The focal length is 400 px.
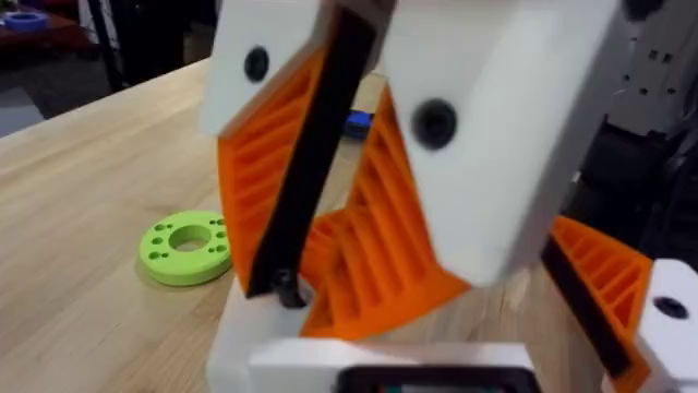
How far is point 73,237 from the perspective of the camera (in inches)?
15.34

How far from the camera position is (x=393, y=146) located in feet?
0.26

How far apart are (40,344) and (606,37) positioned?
38.2 cm

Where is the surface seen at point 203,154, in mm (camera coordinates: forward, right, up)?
(532, -191, 62)

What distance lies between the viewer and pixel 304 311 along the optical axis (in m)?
0.10

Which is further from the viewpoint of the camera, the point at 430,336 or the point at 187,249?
the point at 187,249

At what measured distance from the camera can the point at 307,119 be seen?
9.4cm

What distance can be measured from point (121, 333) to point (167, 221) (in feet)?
0.38

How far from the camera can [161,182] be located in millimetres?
474

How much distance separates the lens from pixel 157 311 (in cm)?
32.9

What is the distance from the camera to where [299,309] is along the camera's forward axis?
0.10 m

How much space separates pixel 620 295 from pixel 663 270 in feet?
0.06

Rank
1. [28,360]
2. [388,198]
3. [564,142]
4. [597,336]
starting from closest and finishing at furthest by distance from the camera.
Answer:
[564,142] → [388,198] → [597,336] → [28,360]

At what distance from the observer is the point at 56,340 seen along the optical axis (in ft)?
0.99

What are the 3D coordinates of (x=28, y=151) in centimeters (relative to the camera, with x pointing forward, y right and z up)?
(50.2, -40.1, 6.2)

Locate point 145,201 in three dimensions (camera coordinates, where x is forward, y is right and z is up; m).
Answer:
(0.444, -0.224, -0.001)

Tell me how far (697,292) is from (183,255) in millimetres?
346

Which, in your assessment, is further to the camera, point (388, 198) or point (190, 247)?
point (190, 247)

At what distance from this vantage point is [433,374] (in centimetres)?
8.2

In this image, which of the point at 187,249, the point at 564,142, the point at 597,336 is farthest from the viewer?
the point at 187,249

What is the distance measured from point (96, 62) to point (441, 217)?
3.48m

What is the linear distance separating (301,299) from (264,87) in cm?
5.4

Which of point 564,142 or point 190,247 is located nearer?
point 564,142
